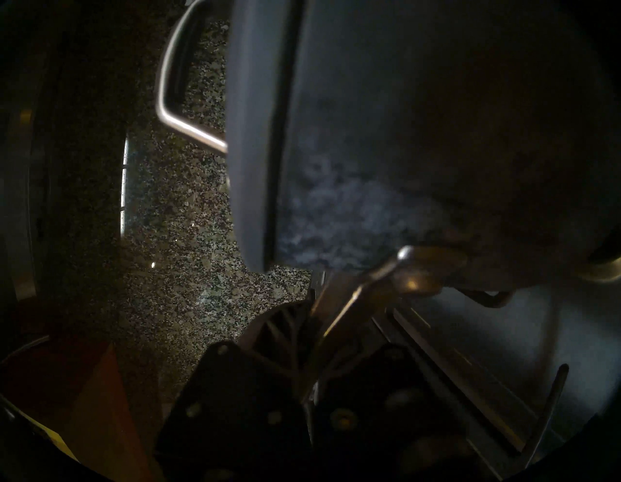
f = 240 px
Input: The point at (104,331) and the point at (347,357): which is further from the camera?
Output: The point at (104,331)
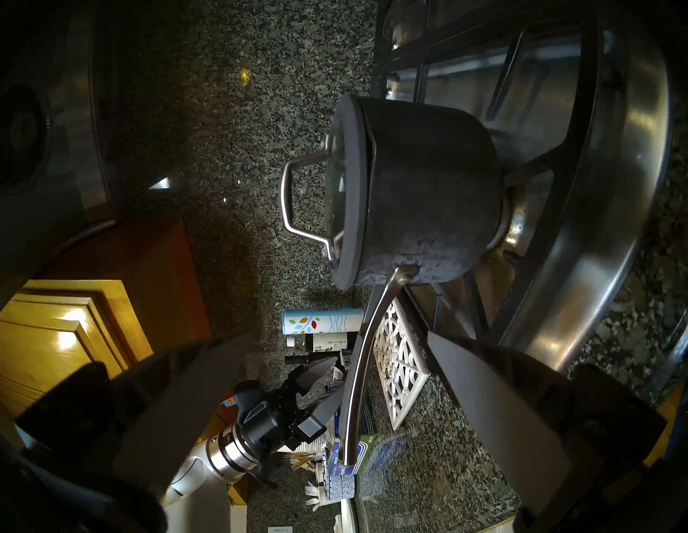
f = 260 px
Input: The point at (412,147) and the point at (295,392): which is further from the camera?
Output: The point at (295,392)
